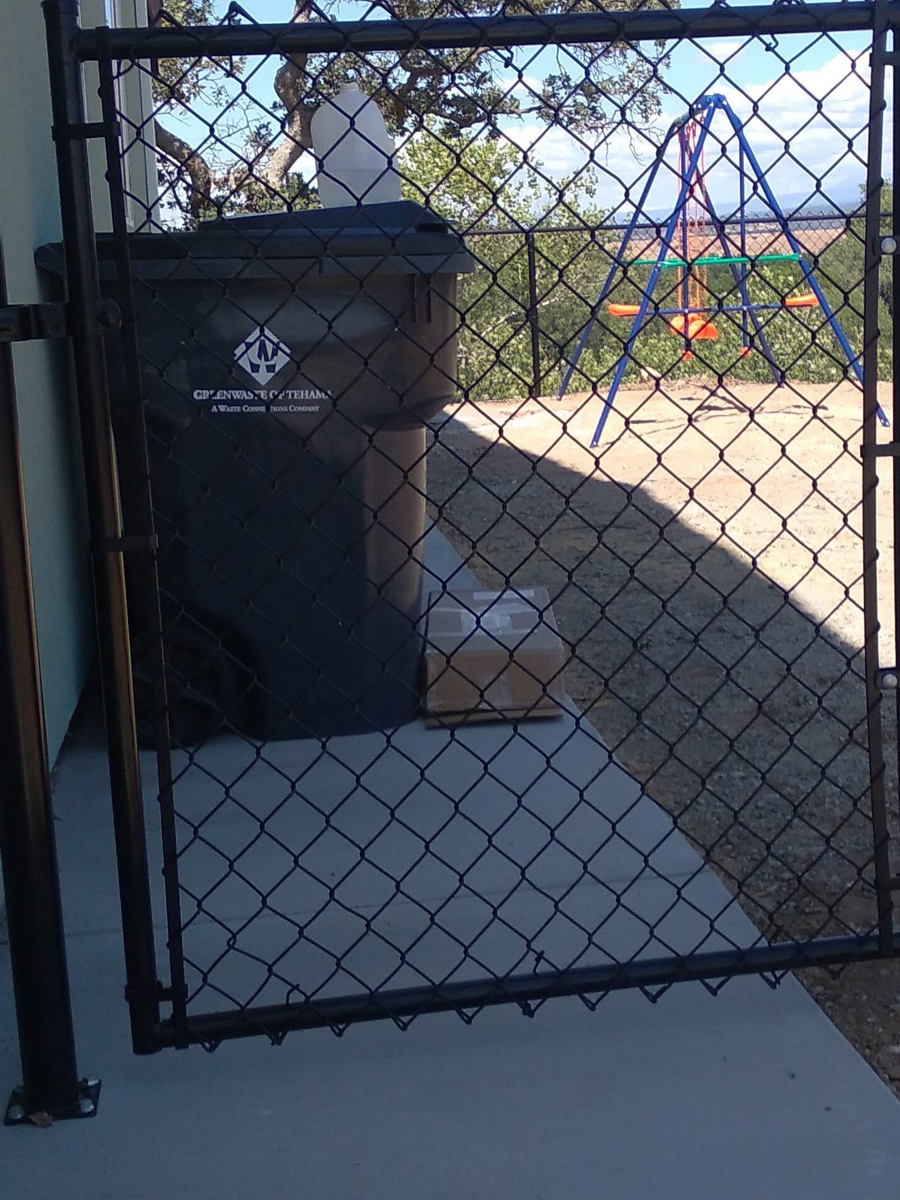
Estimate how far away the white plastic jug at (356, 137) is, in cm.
493.8
